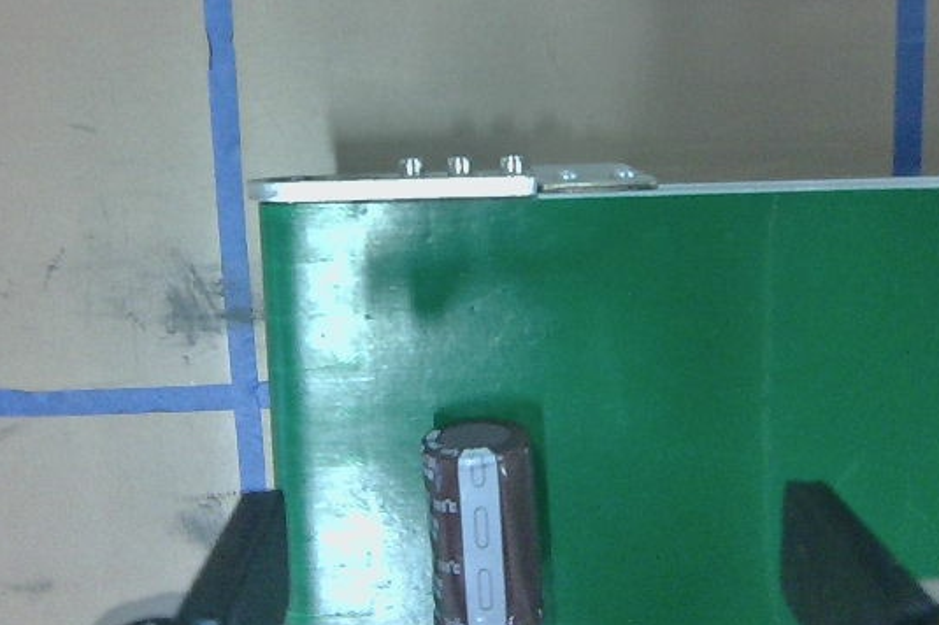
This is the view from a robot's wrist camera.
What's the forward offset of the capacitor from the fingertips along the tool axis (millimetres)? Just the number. 67
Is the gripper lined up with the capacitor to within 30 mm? no
